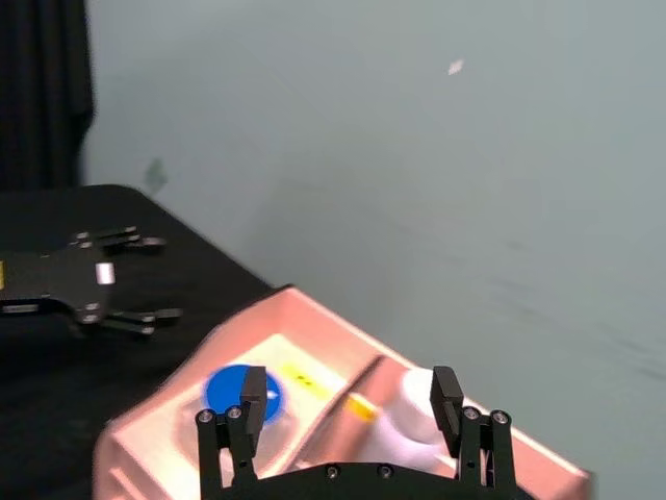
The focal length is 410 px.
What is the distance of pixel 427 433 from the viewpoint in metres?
0.229

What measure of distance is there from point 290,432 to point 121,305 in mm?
308

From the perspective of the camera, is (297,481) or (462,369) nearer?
(297,481)

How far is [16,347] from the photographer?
0.409 m

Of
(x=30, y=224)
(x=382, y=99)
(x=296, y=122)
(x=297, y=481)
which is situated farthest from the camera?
(x=30, y=224)

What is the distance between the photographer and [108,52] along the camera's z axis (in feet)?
2.532

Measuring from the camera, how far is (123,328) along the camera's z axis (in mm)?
316

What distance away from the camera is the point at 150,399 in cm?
28.8

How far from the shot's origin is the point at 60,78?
30.53 inches

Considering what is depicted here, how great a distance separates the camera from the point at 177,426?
290 mm

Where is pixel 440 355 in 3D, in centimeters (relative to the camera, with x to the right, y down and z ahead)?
(13.5, 12.9, 50.0)

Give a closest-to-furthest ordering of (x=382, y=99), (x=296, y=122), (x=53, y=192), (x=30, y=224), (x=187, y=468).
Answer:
(x=187, y=468)
(x=382, y=99)
(x=296, y=122)
(x=30, y=224)
(x=53, y=192)

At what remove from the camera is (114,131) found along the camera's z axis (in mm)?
821

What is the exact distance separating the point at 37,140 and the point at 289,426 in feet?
2.650

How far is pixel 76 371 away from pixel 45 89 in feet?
2.085

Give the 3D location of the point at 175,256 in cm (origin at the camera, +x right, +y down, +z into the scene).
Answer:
(-24.1, 1.0, 63.7)

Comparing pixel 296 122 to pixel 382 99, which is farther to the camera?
pixel 296 122

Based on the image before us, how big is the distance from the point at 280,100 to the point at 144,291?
0.315 m

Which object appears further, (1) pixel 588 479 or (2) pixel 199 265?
(2) pixel 199 265

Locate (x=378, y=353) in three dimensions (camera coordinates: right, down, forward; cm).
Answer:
(4.1, 8.8, 34.8)

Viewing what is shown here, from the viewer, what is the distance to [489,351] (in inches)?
18.20

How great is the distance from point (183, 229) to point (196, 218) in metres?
0.029

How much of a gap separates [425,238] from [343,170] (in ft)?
0.444
